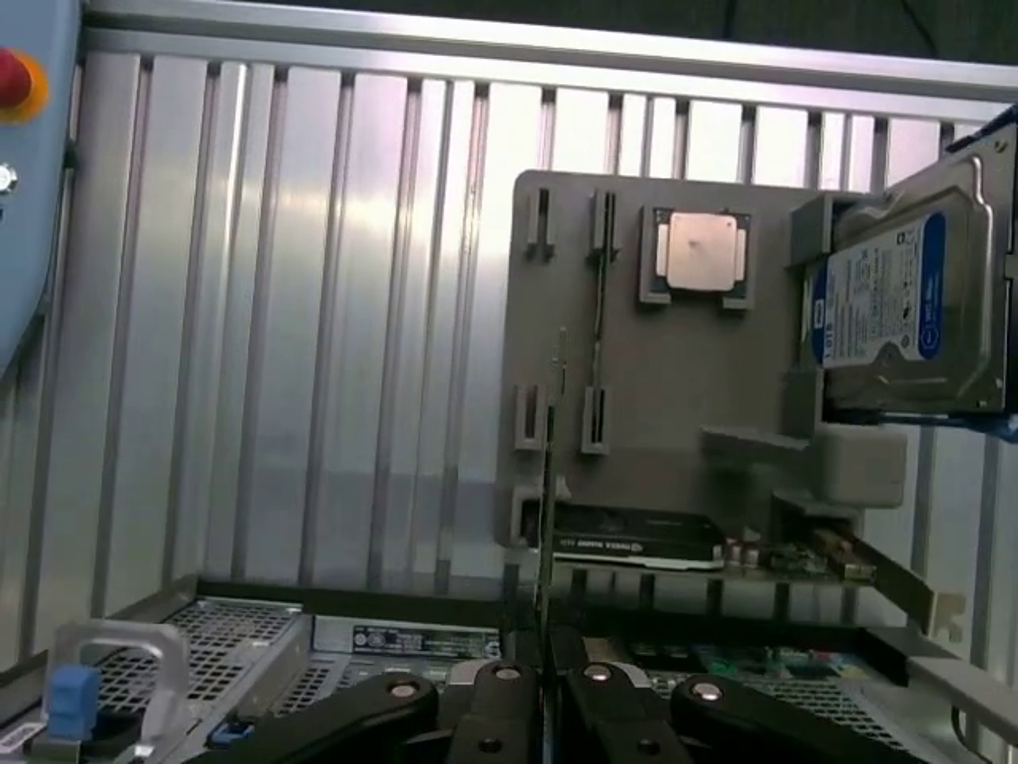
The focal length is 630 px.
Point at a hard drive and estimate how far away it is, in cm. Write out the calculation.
Position in the image: (907, 309)
Opposite edges: (909, 177), (909, 413)
Span in the image = 413 - 177 = 236 px
Actual span ≈ 10.1 cm
Depth = focal length · actual span / span in the image = 630 · 10.1 / 236 = 27.0 cm
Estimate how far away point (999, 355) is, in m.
0.213
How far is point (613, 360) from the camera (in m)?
0.357
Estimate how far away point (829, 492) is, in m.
0.222
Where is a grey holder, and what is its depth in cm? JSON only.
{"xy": [161, 640], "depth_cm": 22.7}
